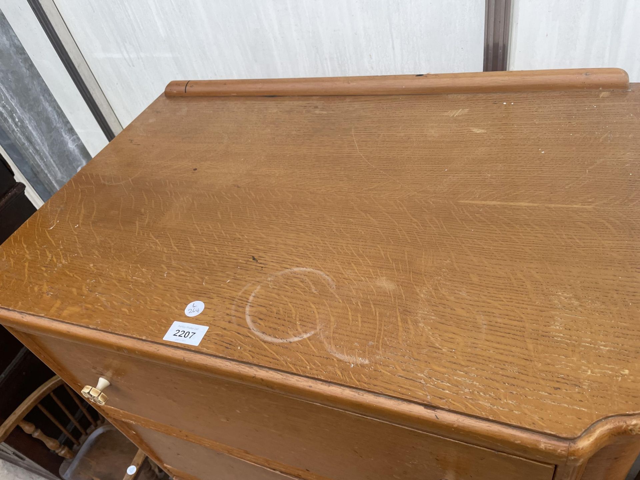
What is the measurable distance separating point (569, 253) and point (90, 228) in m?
0.60

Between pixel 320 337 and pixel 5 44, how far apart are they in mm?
1315

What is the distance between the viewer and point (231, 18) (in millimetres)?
1007

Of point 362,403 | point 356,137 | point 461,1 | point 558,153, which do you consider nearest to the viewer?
point 362,403

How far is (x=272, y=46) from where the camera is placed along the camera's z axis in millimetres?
1014

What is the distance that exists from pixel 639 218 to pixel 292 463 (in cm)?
53

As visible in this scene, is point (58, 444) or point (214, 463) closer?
point (214, 463)

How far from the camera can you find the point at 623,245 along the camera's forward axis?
46 cm

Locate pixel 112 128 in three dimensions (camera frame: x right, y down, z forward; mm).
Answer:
(-622, -335, 1385)

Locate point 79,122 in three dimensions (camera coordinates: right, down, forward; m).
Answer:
(-0.74, -0.36, 1.43)

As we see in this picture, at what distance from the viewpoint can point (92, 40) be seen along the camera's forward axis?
1.18m

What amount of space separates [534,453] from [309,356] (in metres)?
0.20

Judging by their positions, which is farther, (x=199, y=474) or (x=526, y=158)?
(x=199, y=474)

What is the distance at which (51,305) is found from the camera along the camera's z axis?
55 cm

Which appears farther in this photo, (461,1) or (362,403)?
(461,1)

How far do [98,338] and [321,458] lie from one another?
12.1 inches

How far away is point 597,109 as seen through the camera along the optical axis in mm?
628

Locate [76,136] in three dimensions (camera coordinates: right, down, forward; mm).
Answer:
(-777, -330, 1472)

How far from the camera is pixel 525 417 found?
0.37 meters

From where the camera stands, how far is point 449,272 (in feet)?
1.58

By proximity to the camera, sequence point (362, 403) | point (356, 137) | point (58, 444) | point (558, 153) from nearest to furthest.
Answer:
point (362, 403) < point (558, 153) < point (356, 137) < point (58, 444)

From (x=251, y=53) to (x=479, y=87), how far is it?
1.83 feet

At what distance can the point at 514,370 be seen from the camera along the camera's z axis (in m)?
0.39
